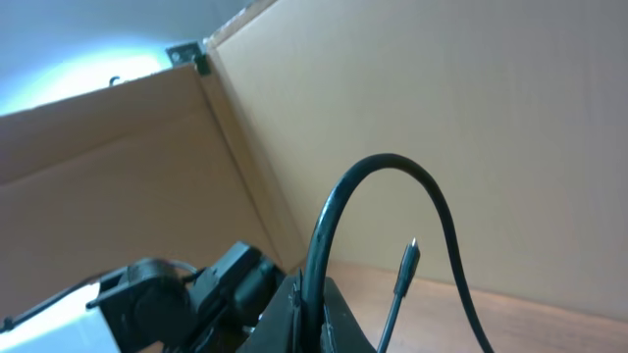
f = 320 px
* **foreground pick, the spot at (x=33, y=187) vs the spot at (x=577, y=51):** spot at (x=577, y=51)
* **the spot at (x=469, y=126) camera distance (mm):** 569
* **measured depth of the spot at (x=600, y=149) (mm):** 455
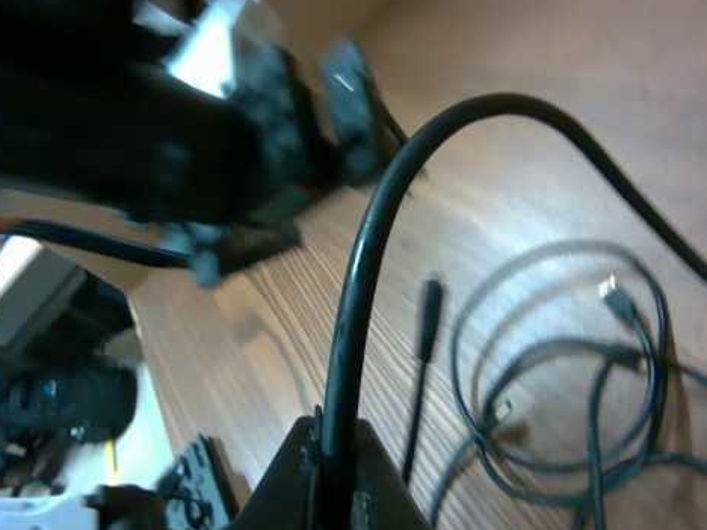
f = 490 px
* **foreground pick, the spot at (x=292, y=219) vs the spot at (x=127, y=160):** spot at (x=127, y=160)
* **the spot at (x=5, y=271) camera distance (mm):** 1706
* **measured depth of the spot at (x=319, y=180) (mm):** 187
